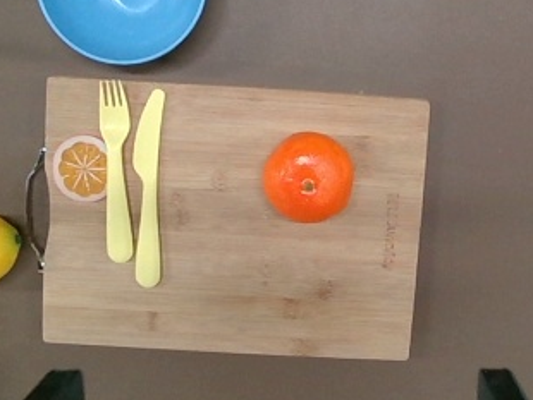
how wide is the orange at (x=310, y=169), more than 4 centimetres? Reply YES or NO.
YES.
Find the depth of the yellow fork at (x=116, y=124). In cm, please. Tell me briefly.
I'd say 56.7 centimetres.
